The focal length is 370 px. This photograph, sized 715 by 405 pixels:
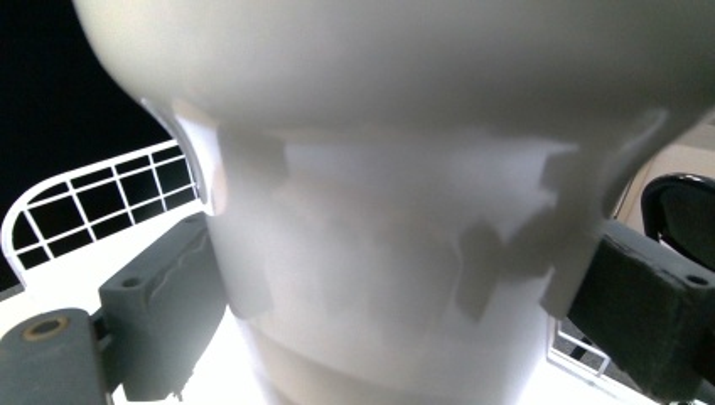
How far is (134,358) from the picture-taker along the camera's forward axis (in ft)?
0.220

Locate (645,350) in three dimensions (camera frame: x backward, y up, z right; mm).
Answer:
(-69, -28, 55)

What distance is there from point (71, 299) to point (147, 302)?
7.99 inches

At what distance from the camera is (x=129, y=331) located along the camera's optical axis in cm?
6.5

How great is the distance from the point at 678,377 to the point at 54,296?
0.279 metres

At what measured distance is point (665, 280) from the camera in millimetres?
65

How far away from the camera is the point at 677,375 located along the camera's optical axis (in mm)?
67

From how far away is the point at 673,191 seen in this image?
0.608m

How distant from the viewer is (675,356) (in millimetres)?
66

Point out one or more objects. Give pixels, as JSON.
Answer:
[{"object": "tumbler", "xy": [380, 253]}]

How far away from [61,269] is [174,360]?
217 millimetres

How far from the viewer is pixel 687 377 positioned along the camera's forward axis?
0.067 meters

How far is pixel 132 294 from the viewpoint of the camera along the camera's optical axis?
63 mm

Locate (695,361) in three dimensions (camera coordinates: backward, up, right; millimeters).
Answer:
(-66, -29, 61)
